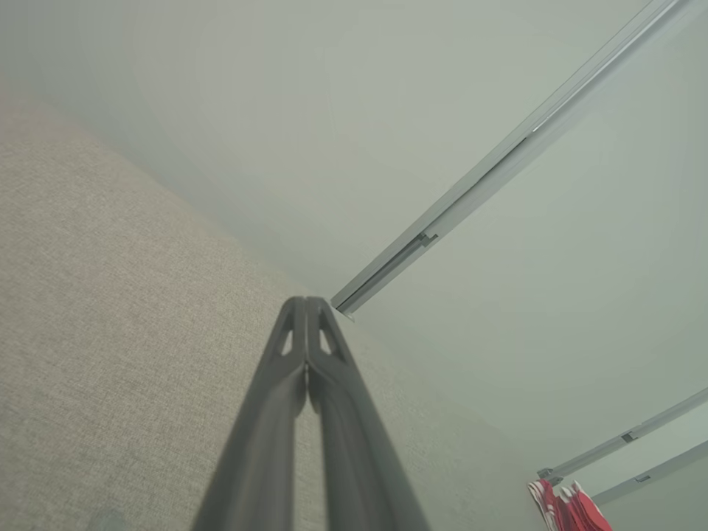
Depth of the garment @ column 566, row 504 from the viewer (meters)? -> 0.499 meters
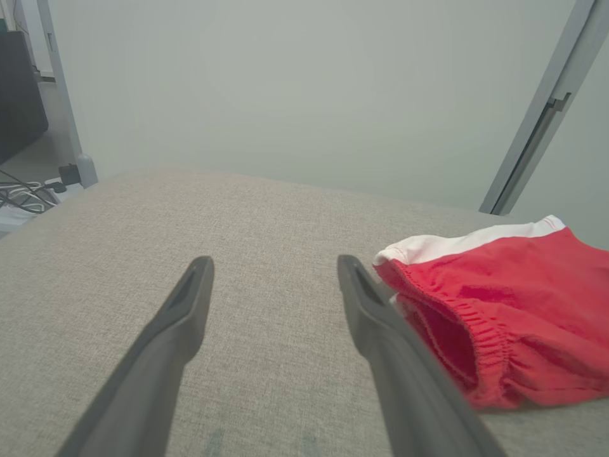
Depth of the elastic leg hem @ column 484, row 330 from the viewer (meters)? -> 0.156 meters
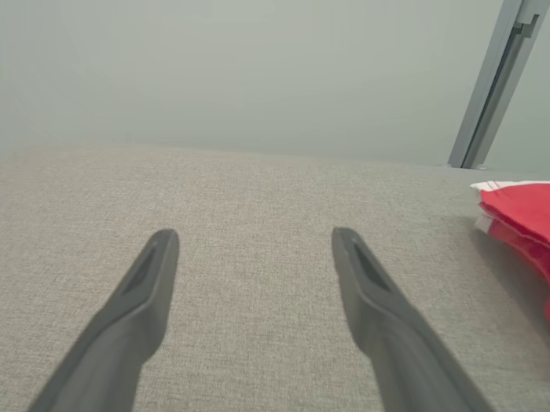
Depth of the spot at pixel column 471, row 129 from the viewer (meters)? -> 0.695 meters
